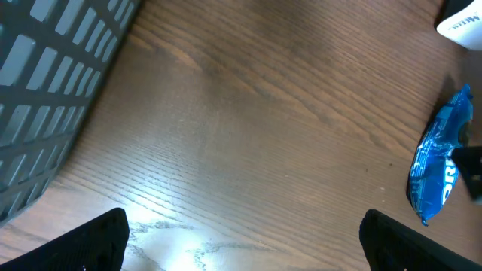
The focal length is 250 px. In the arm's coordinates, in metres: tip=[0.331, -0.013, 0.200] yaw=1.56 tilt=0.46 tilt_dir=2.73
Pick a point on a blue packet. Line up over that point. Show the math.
Blue packet: at (434, 170)
Where the gripper would land: (208, 158)
Offset right in the image: about 0.302 m
Offset up in the image: about -0.017 m
Image right, in the arm's axes = (cos(yaw), sin(yaw)) = (cos(1.56), sin(1.56)) = (0.011, 1.000)
Image up, in the arm's axes = (-sin(yaw), cos(yaw)) = (-1.000, 0.011)
Move = offset right * image right + offset up * image up = 0.302 * (0.011, 1.000) + (-0.017) * (-1.000, 0.011) = (0.020, 0.302) m
Goal = tip + move = (0.331, -0.013) + (0.020, 0.302) = (0.351, 0.289) m
Distance to move = sqrt(0.020^2 + 0.302^2) = 0.303 m
Already lined up (within 0.02 m)? 0.303 >= 0.02, so no
